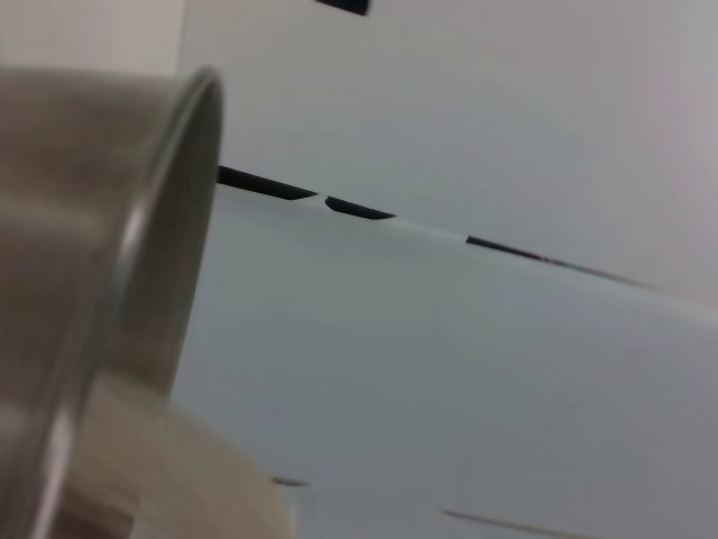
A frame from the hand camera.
> Depth of the spot at (251, 163) from the viewer? (Unit: millimetres) No need to be exact.
That's 789 millimetres.
> How far from the camera would you say the spot at (164, 40) is? (Unit: millimetres) No need to be exact.
596 millimetres from the camera.
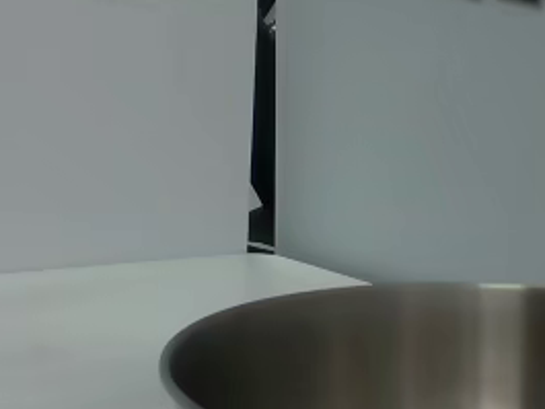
> Depth of the spot at (251, 307) from the viewer? (Unit: millimetres) No need to be exact.
That's 407 millimetres.
> How far from the camera would you say the spot at (295, 251) is? (Unit: millimetres) No need to be exact.
1003 millimetres from the camera.
